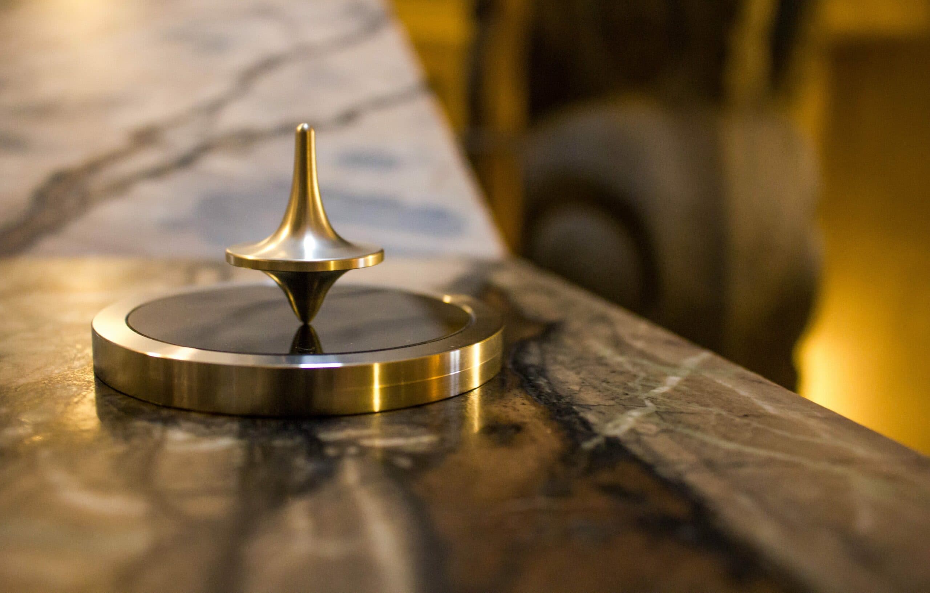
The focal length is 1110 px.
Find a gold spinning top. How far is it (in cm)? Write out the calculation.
Position in the image: (304, 241)
Edge pixels: (304, 123), (304, 322)
Apparent size = 322 - 123 = 199 px
Physical size ≈ 3.7 cm
Depth = focal length · physical size / apparent size = 1110 · 3.7 / 199 = 20.6 cm
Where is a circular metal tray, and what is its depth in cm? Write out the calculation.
Position in the image: (291, 353)
Edge pixels: (96, 350), (500, 350)
Apparent size = 500 - 96 = 404 px
Physical size ≈ 7.1 cm
Depth = focal length · physical size / apparent size = 1110 · 7.1 / 404 = 19.5 cm
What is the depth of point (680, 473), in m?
0.167
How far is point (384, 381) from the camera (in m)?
0.188
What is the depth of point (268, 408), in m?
0.184
